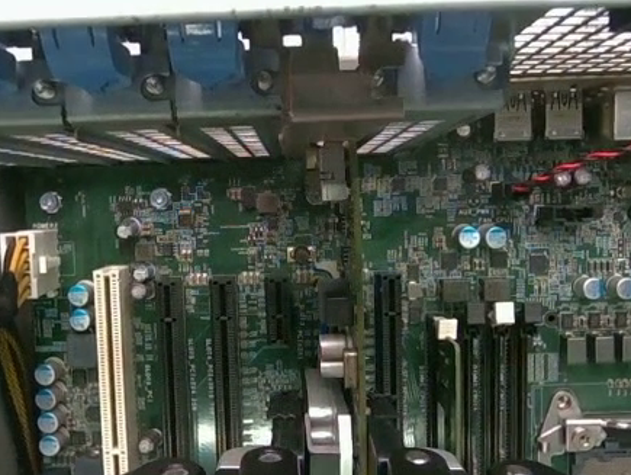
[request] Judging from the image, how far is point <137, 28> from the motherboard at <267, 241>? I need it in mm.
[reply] 123 mm
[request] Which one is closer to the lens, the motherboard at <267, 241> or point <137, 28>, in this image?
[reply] Point <137, 28>
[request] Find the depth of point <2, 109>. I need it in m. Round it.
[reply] 0.10 m
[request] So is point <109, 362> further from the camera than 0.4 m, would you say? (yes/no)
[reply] No
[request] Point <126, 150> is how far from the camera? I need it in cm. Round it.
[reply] 16 cm
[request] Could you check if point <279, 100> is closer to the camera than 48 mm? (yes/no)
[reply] No
